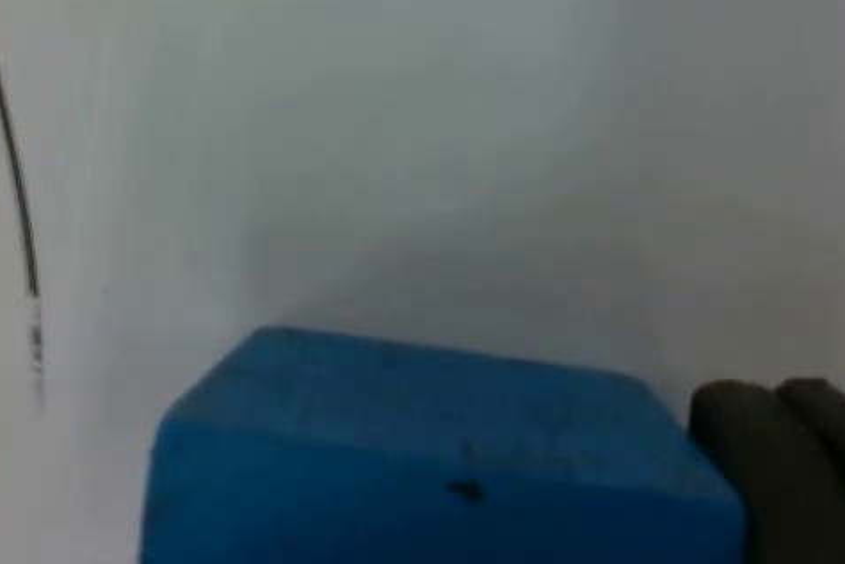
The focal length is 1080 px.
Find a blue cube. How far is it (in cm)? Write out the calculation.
Location: (324, 447)
Edges: (155, 446), (694, 446)
Size in the image = 694 - 155 = 539 px
True size ~ 5.2 cm
Depth = focal length * true size / size in the image = 1080 * 5.2 / 539 = 10.4 cm
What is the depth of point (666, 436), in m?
0.11
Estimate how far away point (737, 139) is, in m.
0.14
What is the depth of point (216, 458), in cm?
9.7
